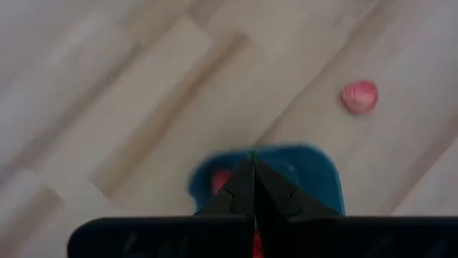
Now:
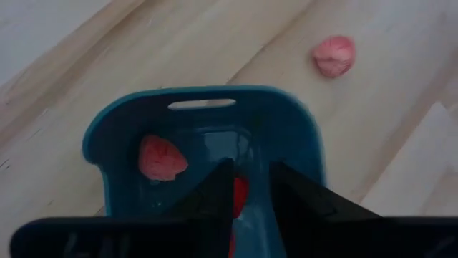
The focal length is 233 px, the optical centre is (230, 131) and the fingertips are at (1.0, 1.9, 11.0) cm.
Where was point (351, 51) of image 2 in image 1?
[373, 94]
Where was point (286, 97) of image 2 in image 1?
[316, 151]
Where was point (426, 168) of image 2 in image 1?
out of view
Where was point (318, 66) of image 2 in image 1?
[346, 105]
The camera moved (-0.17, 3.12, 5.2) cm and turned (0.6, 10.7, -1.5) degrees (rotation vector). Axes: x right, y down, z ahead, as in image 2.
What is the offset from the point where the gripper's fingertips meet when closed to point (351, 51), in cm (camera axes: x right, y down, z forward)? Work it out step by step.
In image 1: (373, 94)
Lens distortion: small
Without the rotation = (373, 94) rotated by (-0.6, -10.7, 1.5) degrees = (319, 103)
Parallax in y = 103 − 51 = 52 px
Pixels from centre = 103 − 131 = -28 px
Depth = (focal length × move down − pixels from centre × move ahead) / parallax = (233 × 3.12 − (-28) × 5.2) / 52 = (726.96 − (-145.6)) / 52 = 872.56 / 52 = 16.8 cm
Right of the camera = (x − centre x) × depth / focal length = (351 − 230) × 16.8 / 233 = 8.7 cm
Down from the camera = (y − centre y) × depth / focal length = (51 − 131) × 16.8 / 233 = -5.8 cm
Offset = (right, down, depth) − fingertips = (8.7, -5.8, 16.8) − (1.0, 1.9, 11.0) = (7.7, -7.7, 5.8) cm
If I closed now, would that point be between the fingertips? no
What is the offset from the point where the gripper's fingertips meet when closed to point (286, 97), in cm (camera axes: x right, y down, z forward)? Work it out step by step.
In image 1: (316, 151)
Lens distortion: small
Without the rotation = (316, 151) rotated by (-0.6, -10.7, 1.5) degrees = (269, 154)
Parallax in y = 154 − 97 = 57 px
Pixels from centre = 154 − 131 = 23 px
Depth = (focal length × move down − pixels from centre × move ahead) / parallax = (233 × 3.12 − 23 × 5.2) / 57 = (726.96 − 119.6) / 57 = 607.36 / 57 = 10.7 cm
Right of the camera = (x − centre x) × depth / focal length = (286 − 230) × 10.7 / 233 = 2.6 cm
Down from the camera = (y − centre y) × depth / focal length = (97 − 131) × 10.7 / 233 = -1.6 cm
Offset = (right, down, depth) − fingertips = (2.6, -1.6, 10.7) − (1.0, 1.9, 11.0) = (1.6, -3.5, -0.3) cm
If I closed now, would that point be between the fingertips? no
